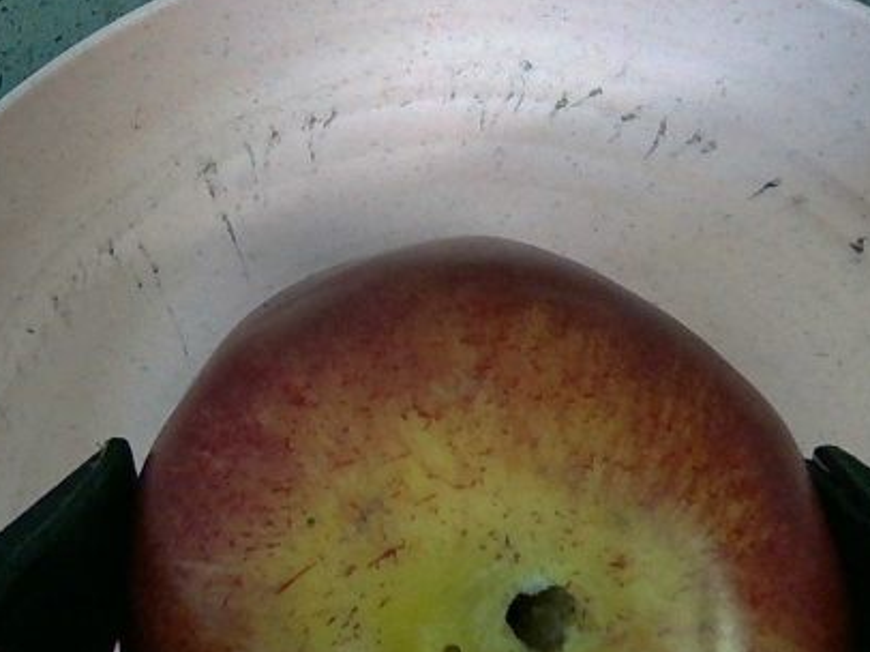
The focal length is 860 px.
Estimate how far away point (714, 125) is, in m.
0.155
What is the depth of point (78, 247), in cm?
15.6
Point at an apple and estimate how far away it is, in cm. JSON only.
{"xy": [481, 535], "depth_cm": 6.8}
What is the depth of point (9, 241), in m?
0.150
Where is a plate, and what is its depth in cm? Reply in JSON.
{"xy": [671, 112], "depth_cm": 15.7}
